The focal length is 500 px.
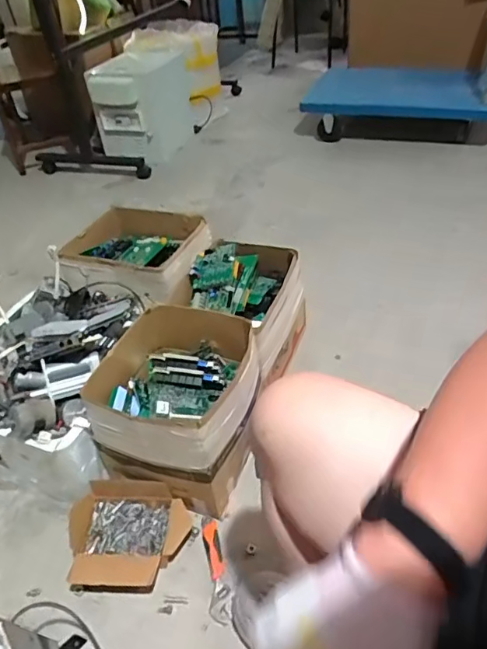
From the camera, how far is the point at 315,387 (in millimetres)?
548

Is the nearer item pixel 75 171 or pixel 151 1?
pixel 75 171

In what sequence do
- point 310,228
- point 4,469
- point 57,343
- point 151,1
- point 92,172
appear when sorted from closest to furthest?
point 57,343 → point 4,469 → point 310,228 → point 92,172 → point 151,1

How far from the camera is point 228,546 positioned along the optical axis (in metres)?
0.938

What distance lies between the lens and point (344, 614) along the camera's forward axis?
1.014 feet

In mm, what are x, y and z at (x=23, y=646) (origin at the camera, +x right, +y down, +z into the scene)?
(-245, 359, 581)

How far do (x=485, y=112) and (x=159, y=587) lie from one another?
1.905m

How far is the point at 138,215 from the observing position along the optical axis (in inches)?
49.46

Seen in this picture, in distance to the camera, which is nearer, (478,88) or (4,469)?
(4,469)

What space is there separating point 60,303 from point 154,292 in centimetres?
22.6

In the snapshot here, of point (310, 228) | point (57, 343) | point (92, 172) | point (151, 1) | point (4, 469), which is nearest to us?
point (57, 343)

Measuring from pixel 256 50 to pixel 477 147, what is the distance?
3.818 ft

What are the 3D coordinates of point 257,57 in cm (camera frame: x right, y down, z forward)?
(6.8, -132.7, 242.0)

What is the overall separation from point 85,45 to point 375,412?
2.270 m

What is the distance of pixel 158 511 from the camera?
0.993 metres

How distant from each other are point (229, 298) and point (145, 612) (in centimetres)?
61.1

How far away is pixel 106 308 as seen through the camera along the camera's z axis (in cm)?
109.3

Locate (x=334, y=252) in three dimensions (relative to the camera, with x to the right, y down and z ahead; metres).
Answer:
(0.314, -0.249, 1.722)

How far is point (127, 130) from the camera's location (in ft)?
6.373

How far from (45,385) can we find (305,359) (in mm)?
607

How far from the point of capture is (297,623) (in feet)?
1.074

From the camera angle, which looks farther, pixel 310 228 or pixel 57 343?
pixel 310 228

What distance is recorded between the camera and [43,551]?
1002mm
